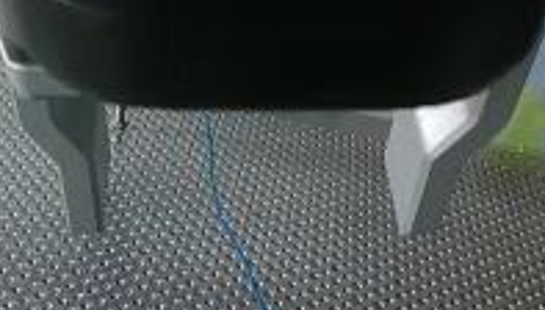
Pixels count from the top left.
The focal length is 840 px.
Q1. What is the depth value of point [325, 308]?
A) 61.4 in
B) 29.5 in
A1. B

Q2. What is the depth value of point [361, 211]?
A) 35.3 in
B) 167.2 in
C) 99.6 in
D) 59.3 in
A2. A

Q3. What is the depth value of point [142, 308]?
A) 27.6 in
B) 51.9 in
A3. A

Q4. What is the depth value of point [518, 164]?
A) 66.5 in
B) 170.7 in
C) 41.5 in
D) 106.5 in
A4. C

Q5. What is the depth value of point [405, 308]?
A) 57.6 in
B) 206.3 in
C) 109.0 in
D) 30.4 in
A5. D

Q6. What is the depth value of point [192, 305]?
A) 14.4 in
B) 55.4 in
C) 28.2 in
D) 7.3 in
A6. C

